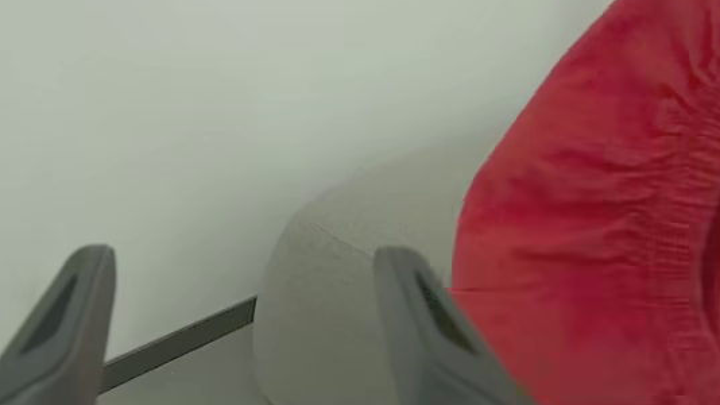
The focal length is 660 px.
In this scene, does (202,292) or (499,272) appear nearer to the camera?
(499,272)

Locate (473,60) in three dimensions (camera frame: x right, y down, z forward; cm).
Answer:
(20.1, -25.6, 123.6)

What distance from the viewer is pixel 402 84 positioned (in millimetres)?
1120

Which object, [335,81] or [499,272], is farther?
[335,81]

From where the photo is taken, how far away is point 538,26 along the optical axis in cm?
134.9

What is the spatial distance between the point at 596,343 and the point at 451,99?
100.7cm

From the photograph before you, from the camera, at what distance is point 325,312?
2.151 feet

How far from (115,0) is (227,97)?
0.208m

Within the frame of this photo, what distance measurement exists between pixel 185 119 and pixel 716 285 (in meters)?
0.695

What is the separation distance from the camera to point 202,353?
1000 mm

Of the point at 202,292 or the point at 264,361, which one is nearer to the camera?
the point at 264,361

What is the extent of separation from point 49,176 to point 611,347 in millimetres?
654

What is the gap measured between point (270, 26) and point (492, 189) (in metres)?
0.660

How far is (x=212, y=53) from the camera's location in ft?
2.714

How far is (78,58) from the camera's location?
700mm

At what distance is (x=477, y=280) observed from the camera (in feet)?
0.949

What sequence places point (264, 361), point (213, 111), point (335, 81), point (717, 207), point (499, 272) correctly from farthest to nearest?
point (335, 81) → point (213, 111) → point (264, 361) → point (499, 272) → point (717, 207)

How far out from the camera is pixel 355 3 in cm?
97.0

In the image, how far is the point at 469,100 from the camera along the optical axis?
1285 mm

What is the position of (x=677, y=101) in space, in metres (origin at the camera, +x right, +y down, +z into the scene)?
(0.103, -0.033, 0.231)

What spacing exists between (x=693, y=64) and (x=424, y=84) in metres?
0.949

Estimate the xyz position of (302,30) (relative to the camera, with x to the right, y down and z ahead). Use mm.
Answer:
(-82, -240, 920)

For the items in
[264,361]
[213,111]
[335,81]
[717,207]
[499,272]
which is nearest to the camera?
[717,207]
